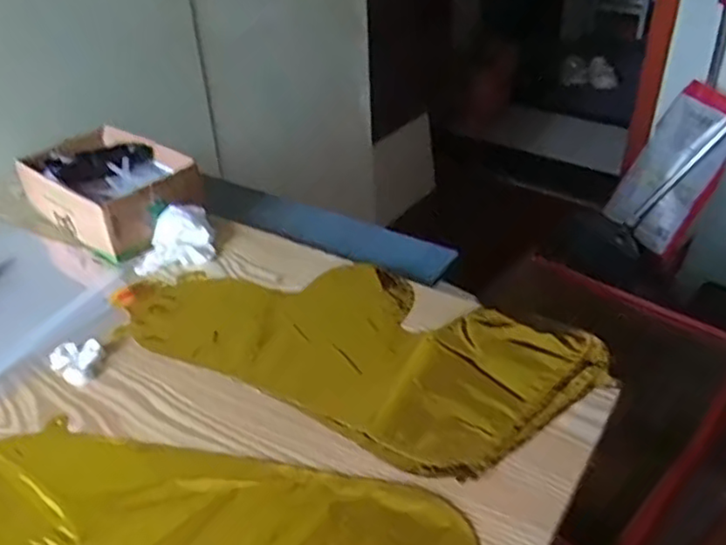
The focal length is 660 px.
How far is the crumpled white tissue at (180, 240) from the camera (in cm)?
69.6
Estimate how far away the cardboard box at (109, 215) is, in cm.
75.5
